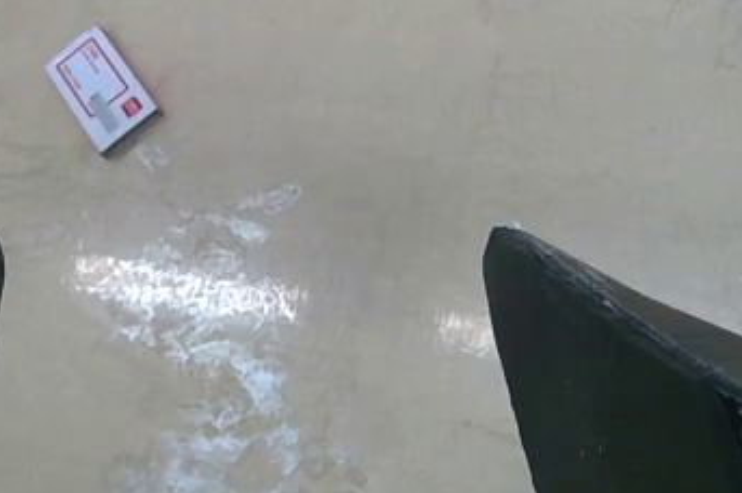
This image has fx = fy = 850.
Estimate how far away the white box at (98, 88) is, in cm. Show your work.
True size ≈ 3.8 cm
Edges: (72, 107), (128, 67)
Apparent size = √((128 - 72)² + (107 - 67)²) = 69 px
Depth = focal length · true size / apparent size = 850 · 3.8 / 69 = 46.8 cm
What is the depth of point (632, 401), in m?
0.093
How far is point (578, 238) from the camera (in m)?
0.374
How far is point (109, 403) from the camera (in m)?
0.414
